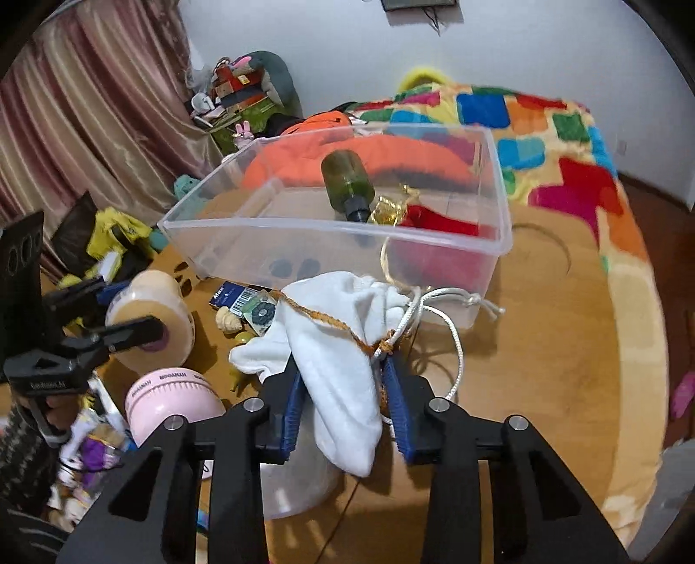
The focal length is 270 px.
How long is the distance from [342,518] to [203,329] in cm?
17.9

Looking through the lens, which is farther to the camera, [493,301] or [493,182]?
[493,301]

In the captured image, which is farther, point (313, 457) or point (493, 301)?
point (493, 301)

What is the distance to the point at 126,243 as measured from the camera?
3.425 ft

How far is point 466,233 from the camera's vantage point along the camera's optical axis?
0.193 m

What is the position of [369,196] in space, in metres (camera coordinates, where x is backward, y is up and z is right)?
(-0.224, 0.080, 0.023)

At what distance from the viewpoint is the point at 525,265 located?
0.572 ft

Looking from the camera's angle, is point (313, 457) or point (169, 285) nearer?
point (313, 457)

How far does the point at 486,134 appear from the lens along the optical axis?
16.8 centimetres

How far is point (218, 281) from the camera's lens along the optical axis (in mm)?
240

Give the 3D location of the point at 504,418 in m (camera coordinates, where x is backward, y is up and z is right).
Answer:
(-0.115, -0.072, 0.089)

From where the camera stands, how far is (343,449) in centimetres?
8.4

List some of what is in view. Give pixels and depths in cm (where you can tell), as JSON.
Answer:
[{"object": "red pouch", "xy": [438, 225], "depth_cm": 19.6}, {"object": "blue barcode box", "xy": [233, 296], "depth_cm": 20.9}, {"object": "colourful blanket", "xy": [564, 142]}, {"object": "white drawstring pouch", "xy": [342, 342], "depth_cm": 10.3}]

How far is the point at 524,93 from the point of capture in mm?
478

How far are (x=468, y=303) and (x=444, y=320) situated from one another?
17 millimetres

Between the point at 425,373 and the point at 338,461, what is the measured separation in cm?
7.9

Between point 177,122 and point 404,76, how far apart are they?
4.962ft

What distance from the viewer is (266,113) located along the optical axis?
4.601ft
